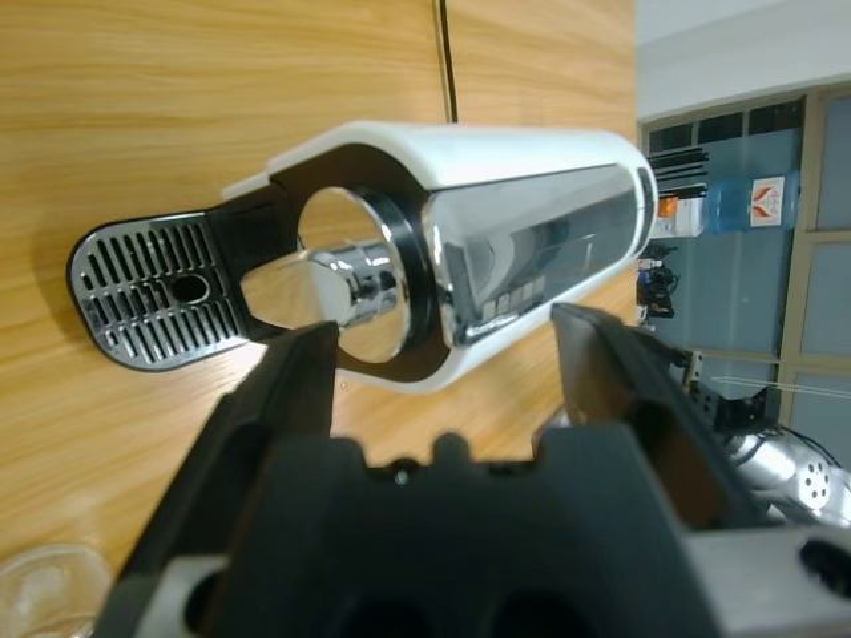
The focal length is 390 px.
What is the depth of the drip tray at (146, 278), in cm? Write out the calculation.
Physical size ≈ 8.3 cm
Edges: (128, 221), (176, 366)
Size in the image = √((176 − 128)² + (366 − 221)²) = 153 px
Distance = focal length × physical size / size in the image = 390 × 8.3 / 153 = 21.2 cm
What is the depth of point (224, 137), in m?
0.259
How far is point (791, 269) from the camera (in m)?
2.133
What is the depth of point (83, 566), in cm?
22.7
